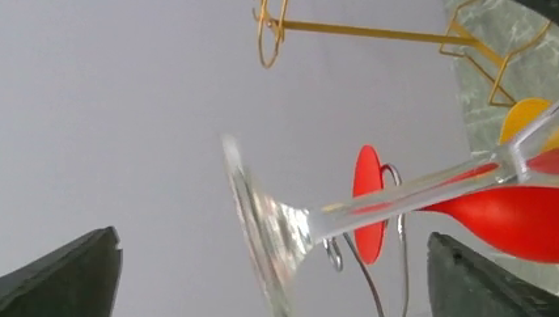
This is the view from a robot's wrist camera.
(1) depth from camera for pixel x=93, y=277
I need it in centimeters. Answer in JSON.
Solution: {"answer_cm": 13.0}
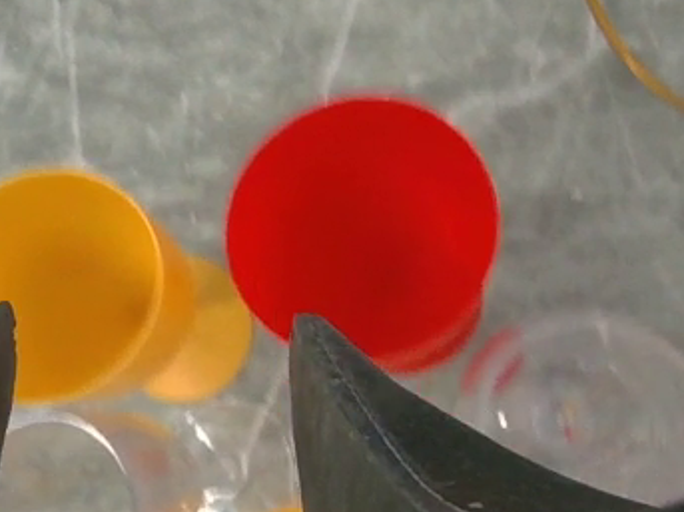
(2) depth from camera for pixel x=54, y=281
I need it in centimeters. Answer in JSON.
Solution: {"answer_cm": 33.4}
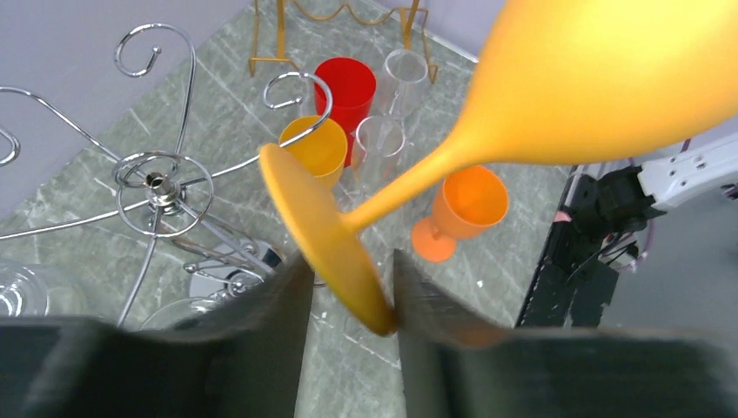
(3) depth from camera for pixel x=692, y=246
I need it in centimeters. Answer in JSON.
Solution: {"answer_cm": 66.9}
